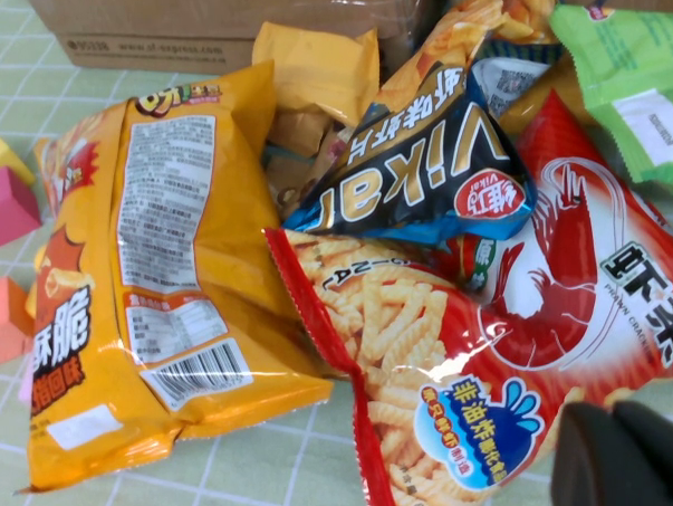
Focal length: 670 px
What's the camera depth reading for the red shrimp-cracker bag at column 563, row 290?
300mm
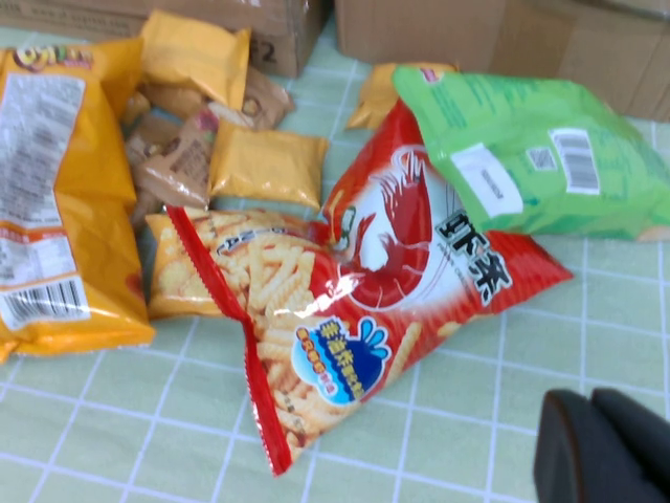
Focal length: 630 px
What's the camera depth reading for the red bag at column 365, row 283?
346mm
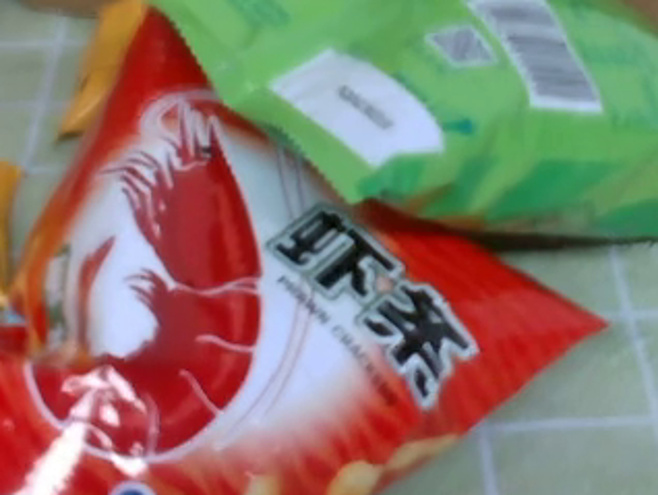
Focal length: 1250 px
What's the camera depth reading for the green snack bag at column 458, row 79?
305mm
